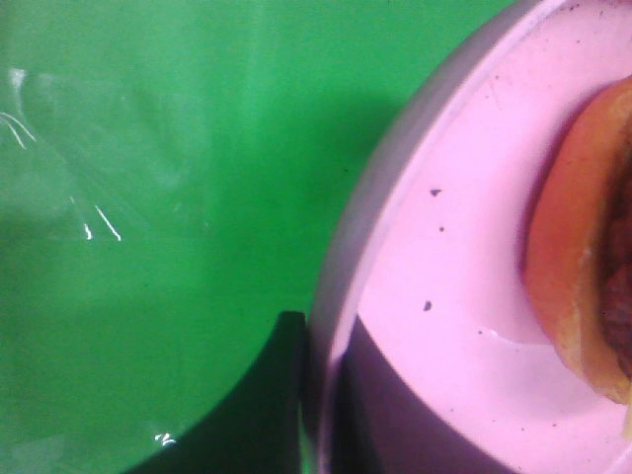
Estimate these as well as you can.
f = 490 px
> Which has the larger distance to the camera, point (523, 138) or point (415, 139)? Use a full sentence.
Of point (523, 138) and point (415, 139), the more remote from the camera is point (523, 138).
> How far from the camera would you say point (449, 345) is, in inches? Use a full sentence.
The estimated depth of point (449, 345) from the camera is 5.2 in.
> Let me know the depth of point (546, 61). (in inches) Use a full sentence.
From the viewpoint of this photo, point (546, 61) is 4.8 in away.
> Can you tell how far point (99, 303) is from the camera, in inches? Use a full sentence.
Relative to the camera, point (99, 303) sits at a depth of 7.7 in.
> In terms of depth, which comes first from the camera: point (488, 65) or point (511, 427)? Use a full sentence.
When point (488, 65) and point (511, 427) are compared by distance to the camera, the closer is point (488, 65).
